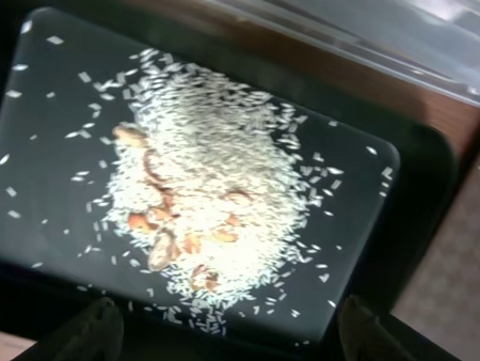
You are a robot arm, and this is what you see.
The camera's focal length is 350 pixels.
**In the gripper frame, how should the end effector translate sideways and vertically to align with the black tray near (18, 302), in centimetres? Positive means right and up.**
[-12.8, -8.2]

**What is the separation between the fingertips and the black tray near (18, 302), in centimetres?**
17.7

